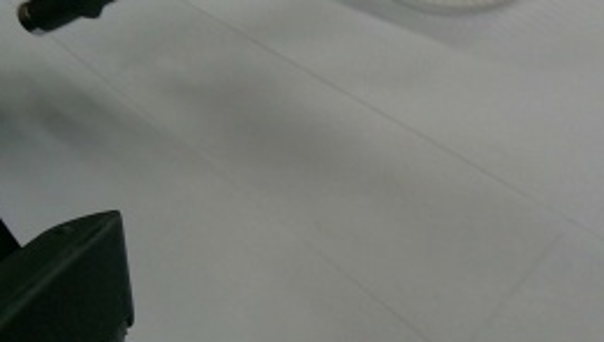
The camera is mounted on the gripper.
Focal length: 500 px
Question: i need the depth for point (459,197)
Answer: I'd estimate 256 millimetres.

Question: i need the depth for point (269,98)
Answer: I'd estimate 331 millimetres.

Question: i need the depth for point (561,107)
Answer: I'd estimate 278 millimetres.

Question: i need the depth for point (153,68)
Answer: I'd estimate 374 millimetres.

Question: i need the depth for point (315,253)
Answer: I'd estimate 253 millimetres.

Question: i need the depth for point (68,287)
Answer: I'd estimate 71 millimetres.

